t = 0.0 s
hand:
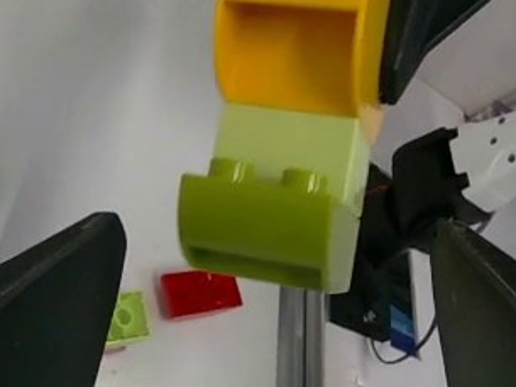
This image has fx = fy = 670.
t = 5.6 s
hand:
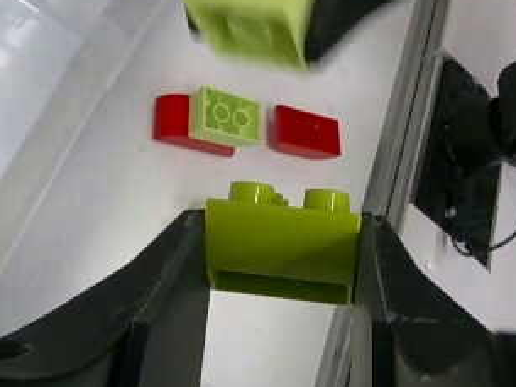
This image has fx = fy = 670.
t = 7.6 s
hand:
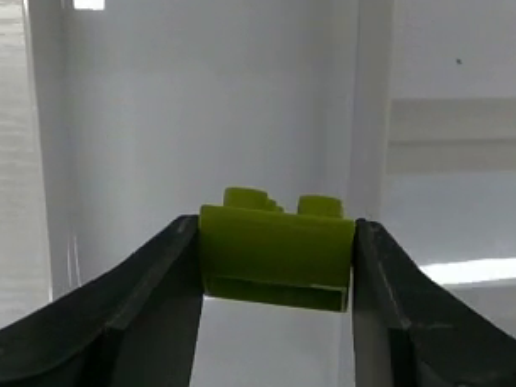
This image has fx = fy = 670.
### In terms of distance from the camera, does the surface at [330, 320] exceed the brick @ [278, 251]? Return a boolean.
True

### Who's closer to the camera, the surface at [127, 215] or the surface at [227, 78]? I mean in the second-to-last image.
The surface at [127, 215]

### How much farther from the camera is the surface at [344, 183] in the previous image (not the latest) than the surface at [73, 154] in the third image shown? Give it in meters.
0.334m

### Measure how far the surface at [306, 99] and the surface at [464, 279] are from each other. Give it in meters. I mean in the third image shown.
0.103m

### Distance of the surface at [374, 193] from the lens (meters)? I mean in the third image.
0.253m

